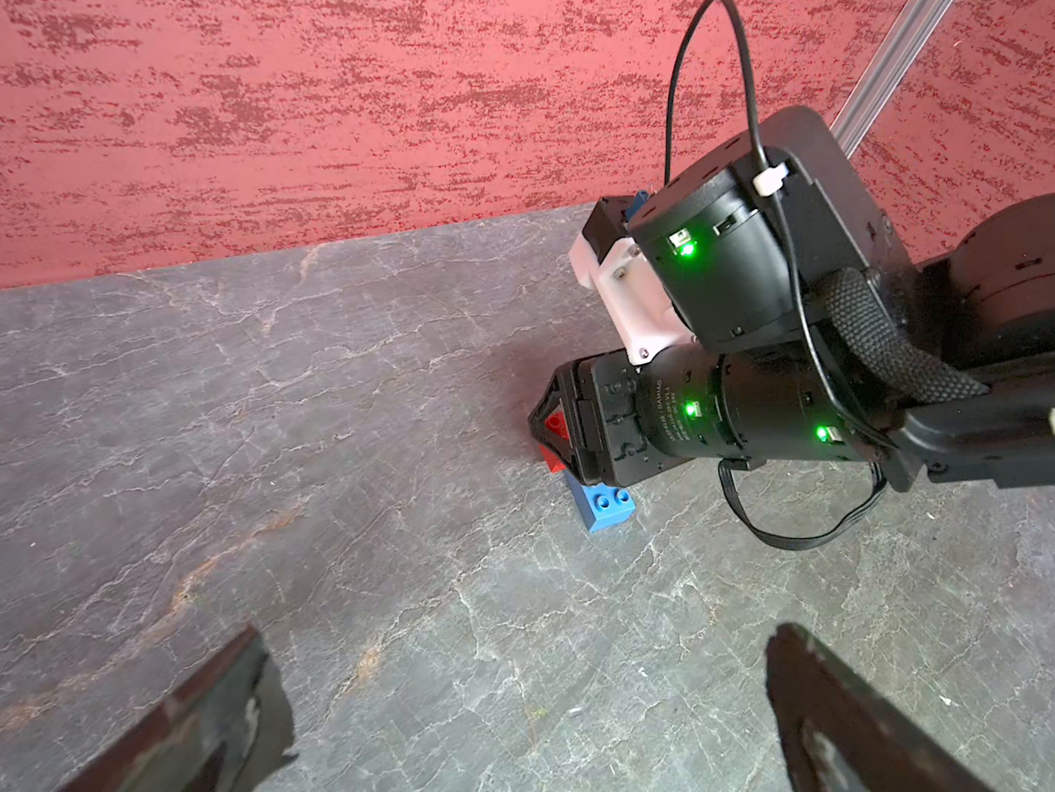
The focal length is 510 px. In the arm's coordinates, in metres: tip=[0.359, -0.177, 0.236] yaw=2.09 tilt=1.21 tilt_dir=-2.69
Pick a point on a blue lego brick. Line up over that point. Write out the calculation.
Blue lego brick: at (607, 505)
Spot straight below the gripper: (444, 777)
Gap right in the image ≈ 0.097 m
Gap up in the image ≈ 0.137 m
Image right, in the arm's axes = (cos(yaw), sin(yaw)) = (cos(2.09), sin(2.09)) = (-0.496, 0.868)
Image up, in the arm's axes = (-sin(yaw), cos(yaw)) = (-0.868, -0.496)
Move = gap right × image right + gap up × image up = 0.097 × (-0.496, 0.868) + 0.137 × (-0.868, -0.496) = (-0.167, 0.016) m
Goal = tip + move = (0.359, -0.177) + (-0.167, 0.016) = (0.192, -0.161) m
Length of the move = √((-0.167)² + 0.016²) = 0.168 m
Lined up before the move (within 0.02 m)? 0.168 ≥ 0.02, so no
